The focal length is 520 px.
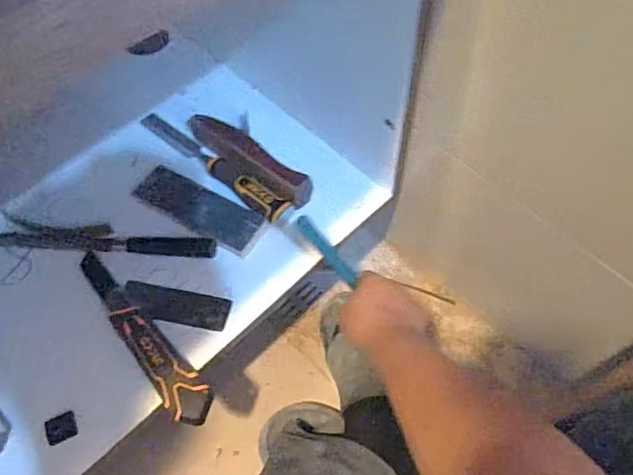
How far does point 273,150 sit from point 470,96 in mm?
336

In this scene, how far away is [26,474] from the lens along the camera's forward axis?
577mm

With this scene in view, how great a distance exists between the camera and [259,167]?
2.295 ft

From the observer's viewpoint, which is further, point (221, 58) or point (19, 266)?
point (221, 58)

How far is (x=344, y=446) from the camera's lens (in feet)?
2.000

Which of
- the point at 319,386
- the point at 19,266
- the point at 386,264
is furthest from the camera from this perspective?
the point at 386,264

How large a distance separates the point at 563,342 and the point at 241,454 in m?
0.484

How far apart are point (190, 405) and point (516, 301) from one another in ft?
1.560

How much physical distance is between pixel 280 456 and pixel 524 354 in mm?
395

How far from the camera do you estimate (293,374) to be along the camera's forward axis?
77.4 centimetres

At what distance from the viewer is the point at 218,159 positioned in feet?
2.398

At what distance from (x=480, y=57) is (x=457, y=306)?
44.5cm

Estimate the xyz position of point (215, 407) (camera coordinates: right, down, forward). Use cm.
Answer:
(-14.1, 23.9, 74.7)

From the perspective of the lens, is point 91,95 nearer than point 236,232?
No

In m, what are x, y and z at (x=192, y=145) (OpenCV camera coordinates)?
(-0.176, -0.131, 0.762)

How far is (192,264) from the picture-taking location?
2.234 feet

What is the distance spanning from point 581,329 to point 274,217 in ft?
1.474

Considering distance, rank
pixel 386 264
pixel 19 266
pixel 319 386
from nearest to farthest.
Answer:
pixel 19 266, pixel 319 386, pixel 386 264

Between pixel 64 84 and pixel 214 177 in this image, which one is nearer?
pixel 214 177

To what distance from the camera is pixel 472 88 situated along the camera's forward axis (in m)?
0.503

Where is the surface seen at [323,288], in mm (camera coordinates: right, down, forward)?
(12, 82, 839)

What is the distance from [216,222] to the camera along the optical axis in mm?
695

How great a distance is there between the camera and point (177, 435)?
2.422ft
